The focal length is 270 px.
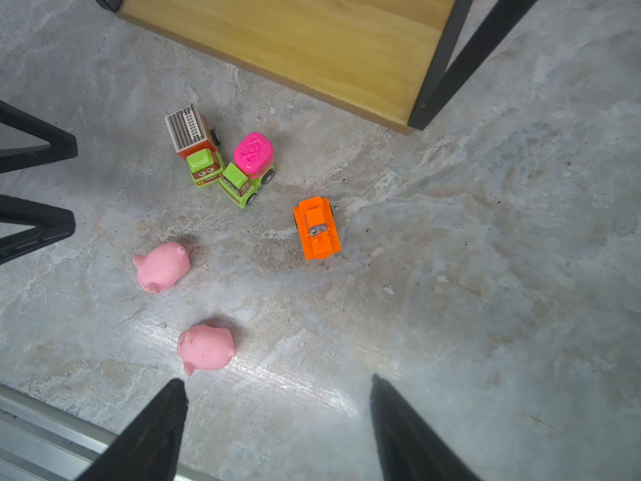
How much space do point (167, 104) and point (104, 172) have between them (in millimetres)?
82

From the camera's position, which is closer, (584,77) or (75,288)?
(75,288)

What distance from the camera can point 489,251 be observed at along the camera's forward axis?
0.237 m

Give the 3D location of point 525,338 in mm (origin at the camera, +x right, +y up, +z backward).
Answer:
(153, -71, -235)

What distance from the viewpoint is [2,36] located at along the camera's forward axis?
0.719 feet

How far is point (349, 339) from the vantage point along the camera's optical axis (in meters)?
0.226

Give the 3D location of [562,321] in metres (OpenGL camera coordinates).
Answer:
(0.180, -0.057, -0.237)

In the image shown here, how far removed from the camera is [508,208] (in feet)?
0.787

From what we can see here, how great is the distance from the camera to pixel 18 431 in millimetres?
203

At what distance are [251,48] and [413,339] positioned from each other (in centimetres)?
26.2

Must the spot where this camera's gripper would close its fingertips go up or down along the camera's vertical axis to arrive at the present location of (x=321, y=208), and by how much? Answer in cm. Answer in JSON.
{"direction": "up", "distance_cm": 7.2}

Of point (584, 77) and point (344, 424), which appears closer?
point (344, 424)

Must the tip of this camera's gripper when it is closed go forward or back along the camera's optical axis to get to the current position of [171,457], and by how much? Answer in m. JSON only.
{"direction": "back", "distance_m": 0.018}

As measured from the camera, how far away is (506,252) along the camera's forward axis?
238 millimetres

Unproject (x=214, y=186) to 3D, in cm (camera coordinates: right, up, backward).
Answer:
(-9.4, 4.4, -22.5)

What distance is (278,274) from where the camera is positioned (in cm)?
22.5

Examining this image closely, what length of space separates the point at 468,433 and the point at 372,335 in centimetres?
9.8

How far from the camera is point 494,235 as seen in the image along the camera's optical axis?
238mm

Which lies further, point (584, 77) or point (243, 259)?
point (584, 77)

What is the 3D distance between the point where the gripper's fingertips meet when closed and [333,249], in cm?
13.1

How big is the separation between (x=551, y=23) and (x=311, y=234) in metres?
0.252

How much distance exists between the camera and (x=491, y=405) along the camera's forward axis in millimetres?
231

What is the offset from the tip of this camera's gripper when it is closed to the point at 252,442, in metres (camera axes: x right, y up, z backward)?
(-0.041, -0.106, -0.124)

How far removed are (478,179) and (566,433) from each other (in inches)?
7.40

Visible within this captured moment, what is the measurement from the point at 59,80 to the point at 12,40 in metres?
0.068
